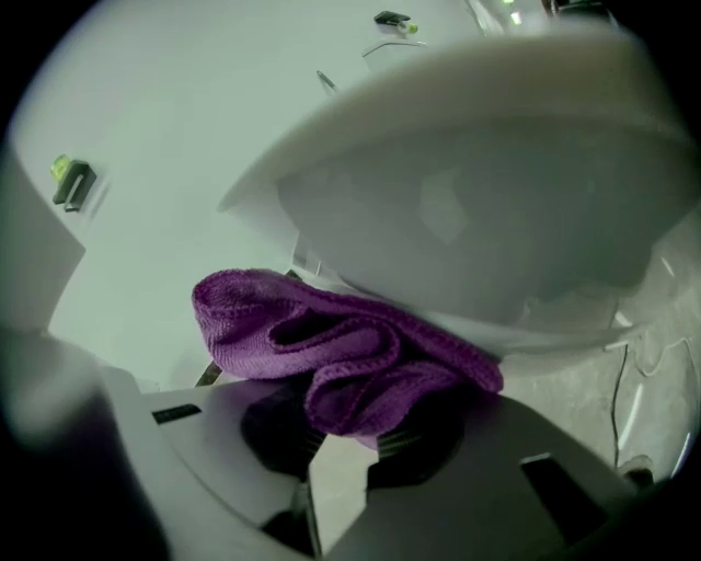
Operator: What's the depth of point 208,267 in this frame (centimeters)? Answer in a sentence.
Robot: The distance between the lens and point 208,267 is 60.5 centimeters.
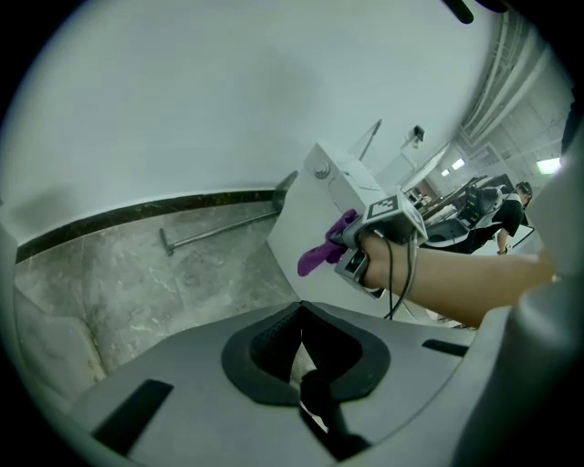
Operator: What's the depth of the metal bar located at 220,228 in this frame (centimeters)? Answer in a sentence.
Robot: The distance between the lens and the metal bar located at 220,228 is 61.8 centimeters.
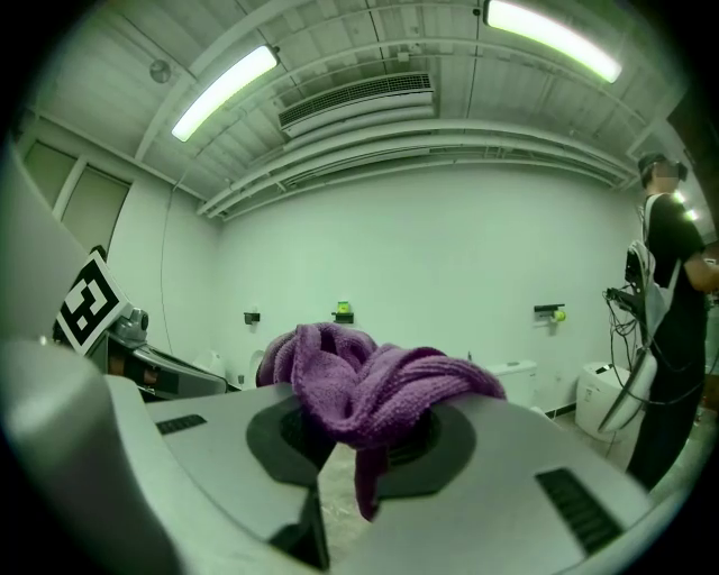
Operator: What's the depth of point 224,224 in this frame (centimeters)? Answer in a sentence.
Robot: The distance between the lens and point 224,224 is 252.5 centimeters.
